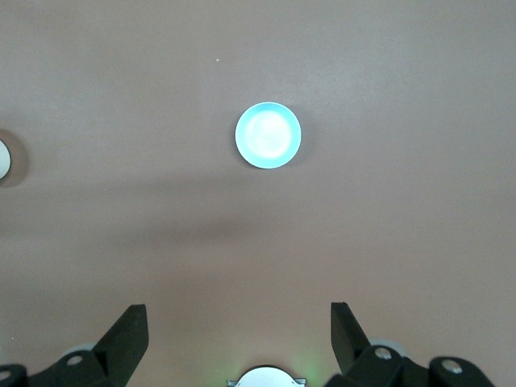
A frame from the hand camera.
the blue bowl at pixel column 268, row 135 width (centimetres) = 12.4
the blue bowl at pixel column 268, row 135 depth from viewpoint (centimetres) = 60.5
